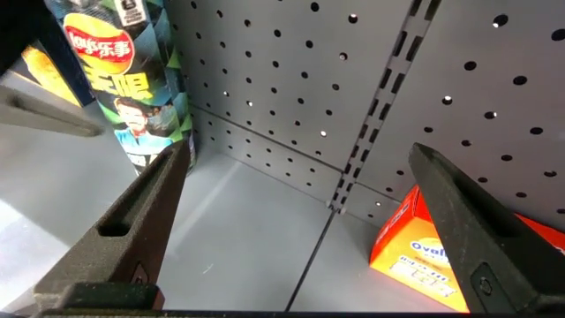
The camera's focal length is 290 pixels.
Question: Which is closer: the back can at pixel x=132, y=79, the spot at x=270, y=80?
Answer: It looks like the back can at pixel x=132, y=79 is nearer.

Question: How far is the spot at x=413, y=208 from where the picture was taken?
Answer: The camera is 0.21 metres from the spot at x=413, y=208.

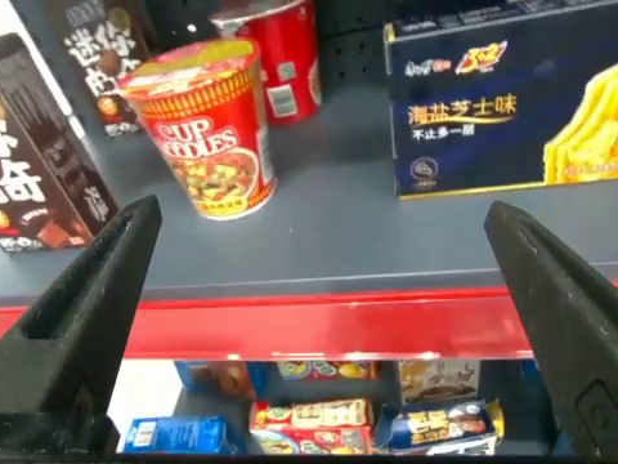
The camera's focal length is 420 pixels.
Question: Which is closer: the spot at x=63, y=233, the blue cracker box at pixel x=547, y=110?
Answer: It looks like the blue cracker box at pixel x=547, y=110 is nearer.

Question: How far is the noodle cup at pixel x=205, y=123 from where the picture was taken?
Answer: The camera is 0.26 metres from the noodle cup at pixel x=205, y=123.

